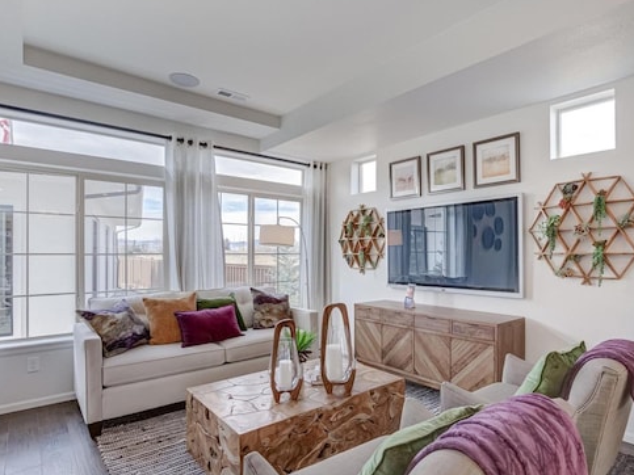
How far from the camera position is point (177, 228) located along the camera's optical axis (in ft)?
13.8

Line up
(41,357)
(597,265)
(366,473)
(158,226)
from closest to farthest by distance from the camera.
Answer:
(366,473) → (597,265) → (41,357) → (158,226)

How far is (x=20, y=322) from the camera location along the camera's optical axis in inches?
141

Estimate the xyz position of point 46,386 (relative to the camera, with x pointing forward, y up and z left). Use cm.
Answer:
(351, -128, 228)

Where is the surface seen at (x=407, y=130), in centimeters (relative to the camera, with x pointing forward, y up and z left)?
(376, 104, -89)

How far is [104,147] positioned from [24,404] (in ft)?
7.74

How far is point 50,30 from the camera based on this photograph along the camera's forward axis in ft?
9.42

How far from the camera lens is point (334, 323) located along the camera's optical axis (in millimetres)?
2584

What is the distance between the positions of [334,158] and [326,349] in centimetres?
328

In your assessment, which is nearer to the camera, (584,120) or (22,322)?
(584,120)

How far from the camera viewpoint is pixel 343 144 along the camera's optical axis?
4404mm

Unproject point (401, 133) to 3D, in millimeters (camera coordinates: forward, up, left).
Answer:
(3843, 1032, -849)

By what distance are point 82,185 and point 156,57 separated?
4.88 ft

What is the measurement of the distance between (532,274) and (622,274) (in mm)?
649

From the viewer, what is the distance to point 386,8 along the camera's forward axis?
2442 mm

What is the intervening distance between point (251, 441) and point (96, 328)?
1.91 meters

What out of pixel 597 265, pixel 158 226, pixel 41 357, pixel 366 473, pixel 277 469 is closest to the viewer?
pixel 366 473

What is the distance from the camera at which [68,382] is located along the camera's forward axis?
3.61 metres

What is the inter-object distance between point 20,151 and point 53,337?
1.63 metres

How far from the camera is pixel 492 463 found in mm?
731

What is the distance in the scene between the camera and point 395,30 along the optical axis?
2.67 meters

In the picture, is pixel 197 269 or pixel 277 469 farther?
pixel 197 269

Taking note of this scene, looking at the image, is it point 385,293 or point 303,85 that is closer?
point 303,85
